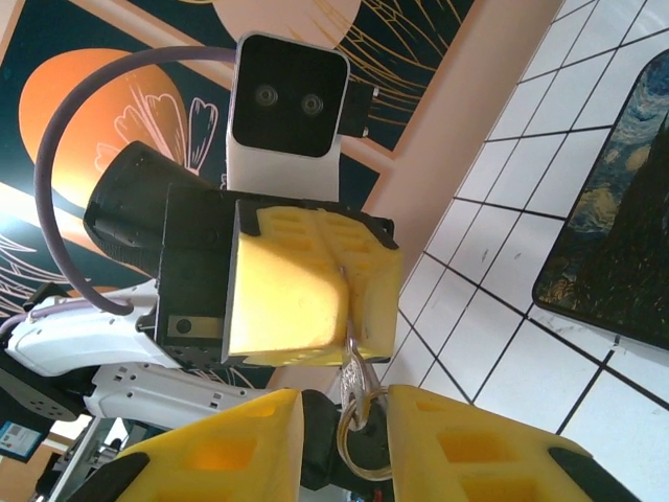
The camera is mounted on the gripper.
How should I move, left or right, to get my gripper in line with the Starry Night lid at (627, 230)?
Right.
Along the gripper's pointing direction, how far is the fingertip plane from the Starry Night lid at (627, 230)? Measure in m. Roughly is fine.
0.13 m.
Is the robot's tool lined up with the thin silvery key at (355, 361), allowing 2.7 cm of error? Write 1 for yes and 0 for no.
1
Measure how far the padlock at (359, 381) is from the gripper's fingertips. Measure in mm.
8 mm.
